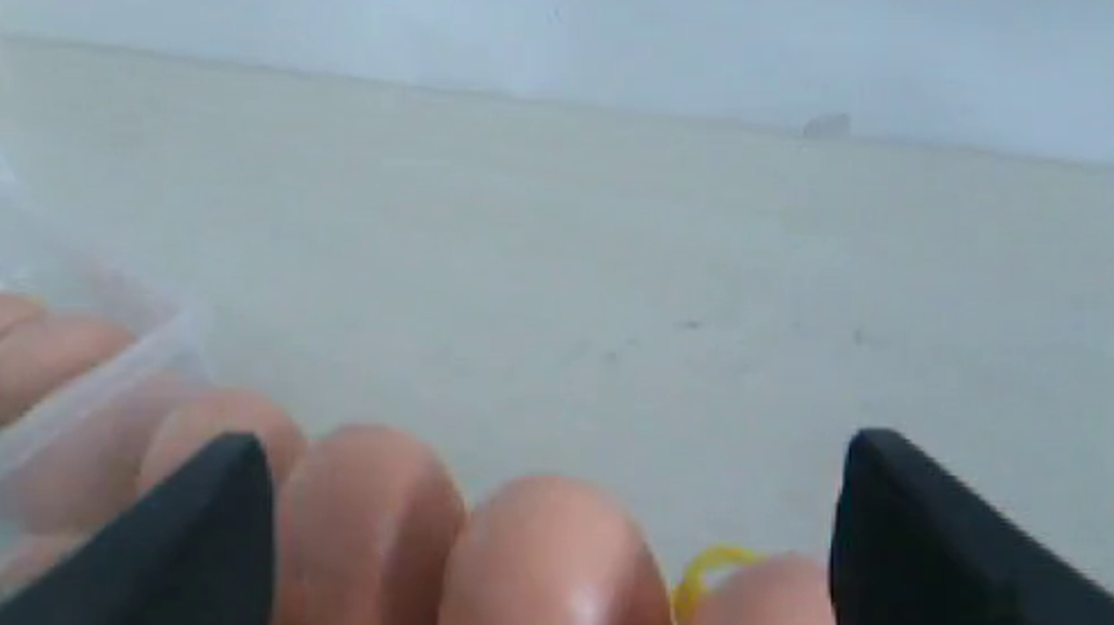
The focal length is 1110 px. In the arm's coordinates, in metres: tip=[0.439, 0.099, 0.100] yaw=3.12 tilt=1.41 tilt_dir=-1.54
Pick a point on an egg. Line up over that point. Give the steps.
Egg: pixel (553, 603)
Going straight down, the gripper lands: below the image
Error right in the image ≈ -0.017 m
Error up in the image ≈ 0.041 m
Image right, in the arm's axes = (cos(yaw), sin(yaw)) = (cos(3.12), sin(3.12)) = (-1.000, 0.022)
Image up, in the arm's axes = (-sin(yaw), cos(yaw)) = (-0.022, -1.000)
Move = error right × image right + error up × image up = -0.017 × (-1.000, 0.022) + 0.041 × (-0.022, -1.000) = (0.016, -0.041) m
New position = tip + move = (0.439, 0.099) + (0.016, -0.041) = (0.455, 0.058) m
Distance to move = √(0.016² + (-0.041)²) = 0.044 m
Lined up before moving (within 0.02 m)? 0.044 ≥ 0.02, so no
